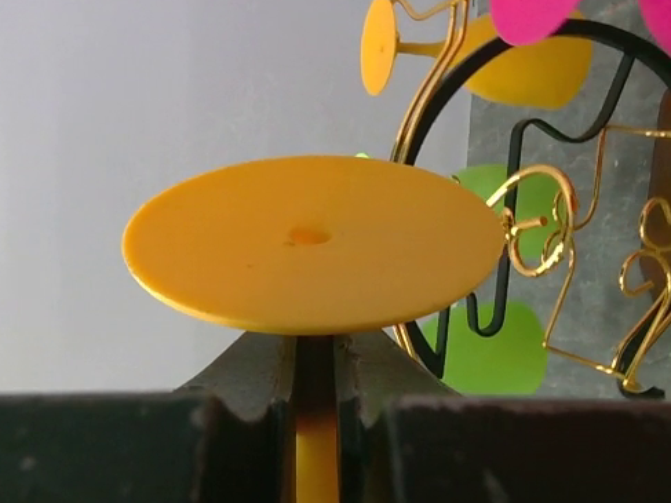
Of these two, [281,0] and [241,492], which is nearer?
[241,492]

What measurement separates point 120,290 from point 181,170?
190 mm

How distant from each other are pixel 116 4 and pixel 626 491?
80.1 cm

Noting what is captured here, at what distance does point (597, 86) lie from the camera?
0.543m

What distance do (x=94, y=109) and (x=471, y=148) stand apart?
20.66 inches

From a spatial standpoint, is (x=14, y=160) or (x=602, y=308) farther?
(x=14, y=160)

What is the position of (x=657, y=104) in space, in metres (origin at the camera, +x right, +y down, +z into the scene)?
(0.287, -0.131, 0.476)

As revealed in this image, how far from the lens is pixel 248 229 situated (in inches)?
4.39

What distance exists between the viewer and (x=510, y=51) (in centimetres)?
41.3

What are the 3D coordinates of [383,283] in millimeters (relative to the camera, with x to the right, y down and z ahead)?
(9, 6, 97)

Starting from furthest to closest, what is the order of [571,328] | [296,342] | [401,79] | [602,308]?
1. [401,79]
2. [571,328]
3. [602,308]
4. [296,342]

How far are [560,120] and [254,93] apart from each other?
40.8cm

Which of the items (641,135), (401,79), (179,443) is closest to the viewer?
(179,443)

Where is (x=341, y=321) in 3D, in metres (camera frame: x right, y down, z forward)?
(0.001, 0.011, 0.088)

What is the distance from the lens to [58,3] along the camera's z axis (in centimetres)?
67.1

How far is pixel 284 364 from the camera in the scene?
8.9 cm

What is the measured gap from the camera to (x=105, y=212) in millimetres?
730

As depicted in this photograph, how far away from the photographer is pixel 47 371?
0.745m

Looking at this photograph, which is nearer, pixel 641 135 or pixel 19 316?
pixel 641 135

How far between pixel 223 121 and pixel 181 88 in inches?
2.85

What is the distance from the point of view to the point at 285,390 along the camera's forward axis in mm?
77

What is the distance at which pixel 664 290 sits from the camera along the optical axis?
420 millimetres

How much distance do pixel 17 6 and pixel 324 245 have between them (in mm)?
749
